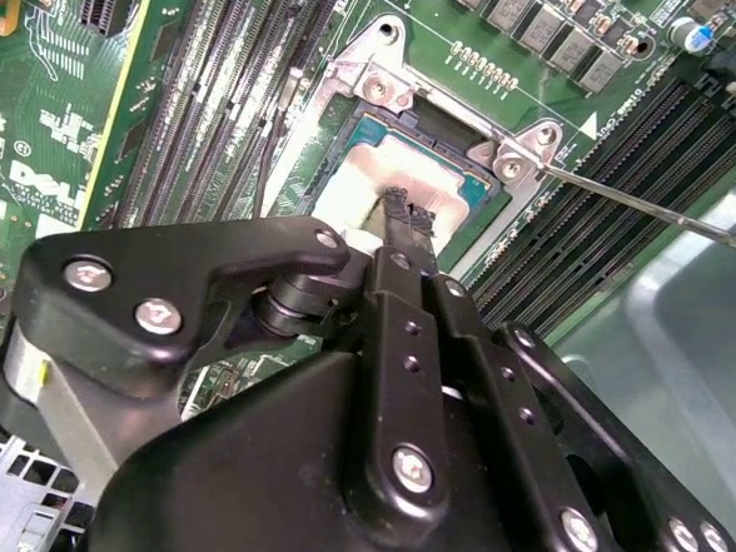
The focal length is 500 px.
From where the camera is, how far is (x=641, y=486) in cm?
8.6

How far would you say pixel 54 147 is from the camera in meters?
0.15

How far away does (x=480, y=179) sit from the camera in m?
0.15

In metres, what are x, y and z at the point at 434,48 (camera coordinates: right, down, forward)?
(0.018, -0.062, 0.134)

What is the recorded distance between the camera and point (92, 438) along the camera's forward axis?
0.06 meters

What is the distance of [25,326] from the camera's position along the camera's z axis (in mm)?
67

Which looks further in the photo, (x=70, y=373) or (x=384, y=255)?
(x=384, y=255)

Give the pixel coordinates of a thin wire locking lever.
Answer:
[656,210]

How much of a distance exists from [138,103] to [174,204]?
1.67 inches

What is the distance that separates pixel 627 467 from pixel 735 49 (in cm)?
10.4

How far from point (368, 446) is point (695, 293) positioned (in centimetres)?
14.4

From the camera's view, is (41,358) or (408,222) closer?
(41,358)

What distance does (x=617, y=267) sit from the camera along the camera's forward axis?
0.572 ft

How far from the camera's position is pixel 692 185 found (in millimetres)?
154

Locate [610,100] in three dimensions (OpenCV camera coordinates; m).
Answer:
(0.070, -0.051, 0.143)

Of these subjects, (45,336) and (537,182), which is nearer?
(45,336)

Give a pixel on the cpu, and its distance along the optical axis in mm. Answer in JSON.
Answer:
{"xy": [364, 179], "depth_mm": 150}

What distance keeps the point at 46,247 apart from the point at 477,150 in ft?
0.39

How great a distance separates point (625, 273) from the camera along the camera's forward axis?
177 mm
